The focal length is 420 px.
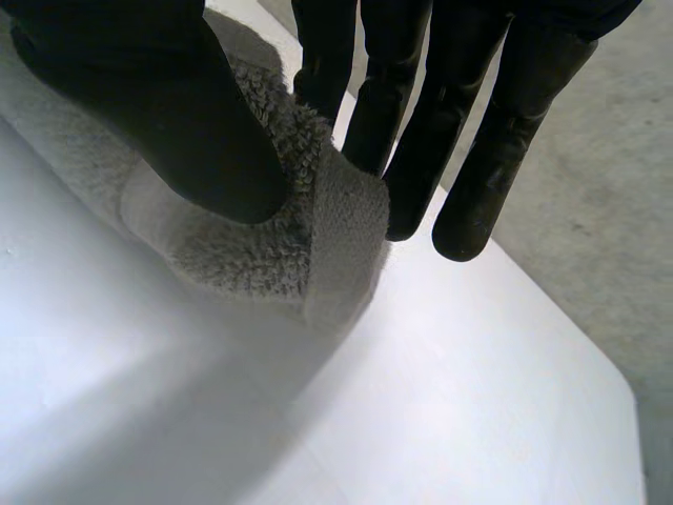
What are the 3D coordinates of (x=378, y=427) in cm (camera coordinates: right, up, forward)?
(3.2, -12.5, 28.9)

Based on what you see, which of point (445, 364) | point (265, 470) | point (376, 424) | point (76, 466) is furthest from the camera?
point (445, 364)

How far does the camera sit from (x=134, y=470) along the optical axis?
0.622ft

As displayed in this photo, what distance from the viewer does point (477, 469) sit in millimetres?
321

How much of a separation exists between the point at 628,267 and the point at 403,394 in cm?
48.7

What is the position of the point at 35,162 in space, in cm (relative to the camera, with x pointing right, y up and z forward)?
(-18.8, 5.5, 25.9)

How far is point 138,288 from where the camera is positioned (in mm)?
247

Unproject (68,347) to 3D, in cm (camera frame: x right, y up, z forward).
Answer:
(-13.2, -4.9, 20.5)

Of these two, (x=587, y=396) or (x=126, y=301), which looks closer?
(x=126, y=301)

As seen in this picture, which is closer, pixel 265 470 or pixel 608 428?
pixel 265 470

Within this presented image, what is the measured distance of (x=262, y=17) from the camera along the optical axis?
0.75 meters

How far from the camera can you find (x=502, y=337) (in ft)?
1.58

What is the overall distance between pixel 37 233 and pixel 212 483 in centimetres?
16.8

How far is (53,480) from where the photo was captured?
0.17 m

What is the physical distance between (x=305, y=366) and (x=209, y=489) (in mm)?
101

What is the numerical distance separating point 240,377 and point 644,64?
2.086 ft

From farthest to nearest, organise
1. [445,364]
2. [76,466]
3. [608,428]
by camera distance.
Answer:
[608,428] > [445,364] > [76,466]

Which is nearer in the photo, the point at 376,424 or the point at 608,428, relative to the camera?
the point at 376,424

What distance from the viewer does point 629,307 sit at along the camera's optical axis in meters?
0.62

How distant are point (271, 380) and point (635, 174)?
591 millimetres

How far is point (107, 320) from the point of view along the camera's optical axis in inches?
8.88

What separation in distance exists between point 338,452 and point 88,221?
0.694ft

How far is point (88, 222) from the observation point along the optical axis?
255 millimetres
